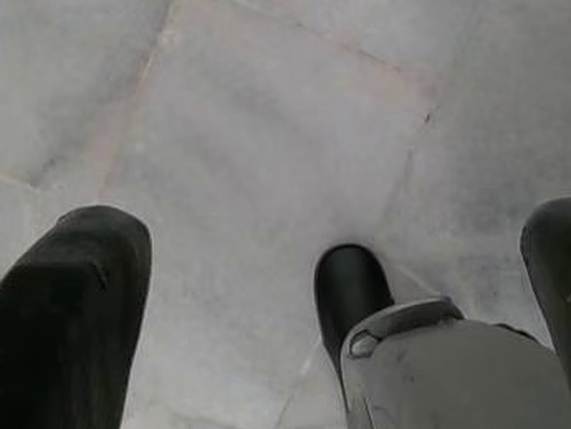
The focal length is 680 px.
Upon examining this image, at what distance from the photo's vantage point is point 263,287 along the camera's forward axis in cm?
64.5

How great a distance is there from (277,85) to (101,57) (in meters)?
0.17

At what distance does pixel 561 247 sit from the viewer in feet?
0.30

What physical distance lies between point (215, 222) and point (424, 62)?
25.1 cm

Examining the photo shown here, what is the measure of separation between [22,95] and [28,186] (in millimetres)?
89

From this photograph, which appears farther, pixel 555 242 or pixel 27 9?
pixel 27 9

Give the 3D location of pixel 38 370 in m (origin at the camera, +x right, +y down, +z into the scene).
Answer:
(-0.022, 0.014, 0.062)

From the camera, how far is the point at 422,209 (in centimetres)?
63.7

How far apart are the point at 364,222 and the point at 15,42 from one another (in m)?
0.38

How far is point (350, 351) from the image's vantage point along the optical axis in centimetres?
34.4

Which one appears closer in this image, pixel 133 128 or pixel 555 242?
pixel 555 242

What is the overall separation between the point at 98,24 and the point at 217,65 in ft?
0.40

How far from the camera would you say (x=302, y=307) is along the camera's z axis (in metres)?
0.64

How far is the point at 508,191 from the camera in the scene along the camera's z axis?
63.4cm

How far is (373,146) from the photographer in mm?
638

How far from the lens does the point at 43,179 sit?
656 millimetres

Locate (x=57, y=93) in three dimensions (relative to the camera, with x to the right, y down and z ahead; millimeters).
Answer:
(-221, -117, 653)

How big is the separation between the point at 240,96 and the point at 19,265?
22.52 inches

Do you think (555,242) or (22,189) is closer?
(555,242)

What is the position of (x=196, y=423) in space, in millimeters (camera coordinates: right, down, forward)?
(-84, 198, 652)

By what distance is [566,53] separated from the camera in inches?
24.77
